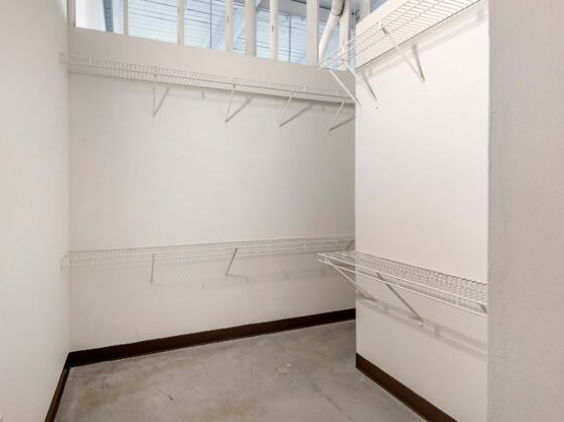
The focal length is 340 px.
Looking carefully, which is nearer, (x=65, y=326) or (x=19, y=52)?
(x=19, y=52)

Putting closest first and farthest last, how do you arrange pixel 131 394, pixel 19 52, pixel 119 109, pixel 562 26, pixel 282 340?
pixel 562 26 → pixel 19 52 → pixel 131 394 → pixel 119 109 → pixel 282 340

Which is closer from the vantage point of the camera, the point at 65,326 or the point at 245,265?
the point at 65,326

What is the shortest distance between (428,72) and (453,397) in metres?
1.56

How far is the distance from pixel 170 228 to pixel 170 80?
3.47 ft

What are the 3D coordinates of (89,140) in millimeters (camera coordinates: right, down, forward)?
(-1269, -466, 2163)

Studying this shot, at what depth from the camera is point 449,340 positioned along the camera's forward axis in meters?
1.64

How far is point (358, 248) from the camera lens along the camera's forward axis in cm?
222

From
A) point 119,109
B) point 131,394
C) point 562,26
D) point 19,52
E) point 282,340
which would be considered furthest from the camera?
point 282,340

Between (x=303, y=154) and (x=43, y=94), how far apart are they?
190cm

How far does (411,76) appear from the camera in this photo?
181cm

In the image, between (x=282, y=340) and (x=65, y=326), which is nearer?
(x=65, y=326)

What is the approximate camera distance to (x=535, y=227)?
42cm

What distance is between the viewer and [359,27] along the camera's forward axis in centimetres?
209

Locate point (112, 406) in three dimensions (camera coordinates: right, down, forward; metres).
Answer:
(-0.92, 1.06, 1.78)

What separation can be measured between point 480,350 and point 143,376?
6.07ft

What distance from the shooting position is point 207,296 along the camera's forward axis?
2.56 metres

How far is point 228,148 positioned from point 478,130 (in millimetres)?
1681

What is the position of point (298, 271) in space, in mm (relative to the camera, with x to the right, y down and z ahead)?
(134, 519, 2921)

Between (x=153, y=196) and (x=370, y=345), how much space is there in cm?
175

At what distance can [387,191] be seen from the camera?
1996 millimetres

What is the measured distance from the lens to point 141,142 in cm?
231

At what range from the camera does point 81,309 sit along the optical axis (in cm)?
218
